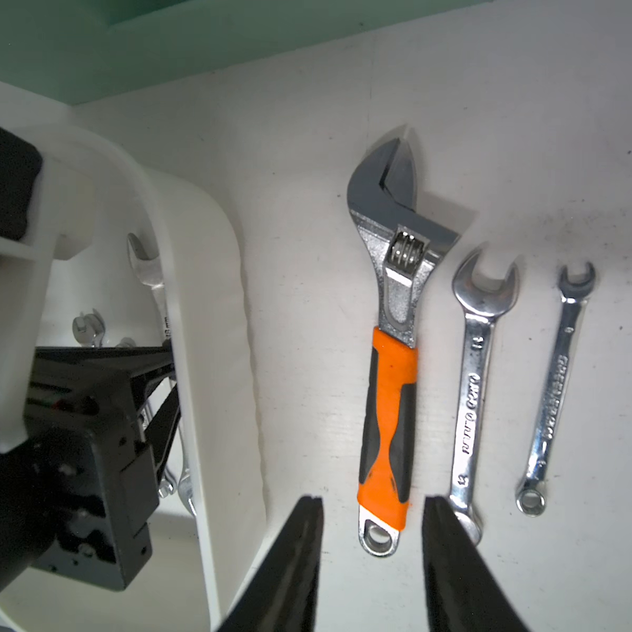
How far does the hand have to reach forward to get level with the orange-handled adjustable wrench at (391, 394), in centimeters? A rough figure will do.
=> The orange-handled adjustable wrench at (391, 394) is 8 centimeters ahead.
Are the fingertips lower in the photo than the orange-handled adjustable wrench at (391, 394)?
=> Yes.
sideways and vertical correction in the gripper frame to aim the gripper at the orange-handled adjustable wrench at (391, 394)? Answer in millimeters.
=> To center the orange-handled adjustable wrench at (391, 394) on the tool axis, the gripper moves 13 millimeters right and 23 millimeters down.
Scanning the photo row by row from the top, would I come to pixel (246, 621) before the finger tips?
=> No.
